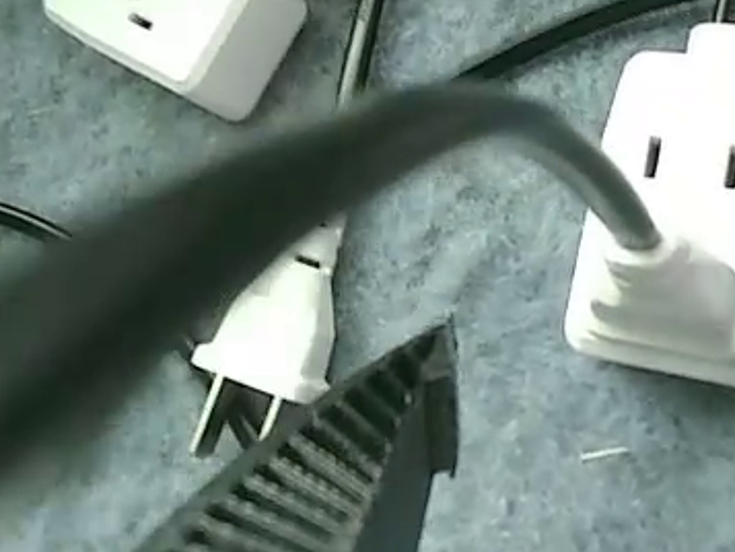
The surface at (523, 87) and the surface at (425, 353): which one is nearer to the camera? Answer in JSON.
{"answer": "surface at (425, 353)"}

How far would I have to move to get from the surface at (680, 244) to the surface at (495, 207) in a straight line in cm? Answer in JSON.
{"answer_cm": 6.4}

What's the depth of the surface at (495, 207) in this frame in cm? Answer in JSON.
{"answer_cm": 16.5}

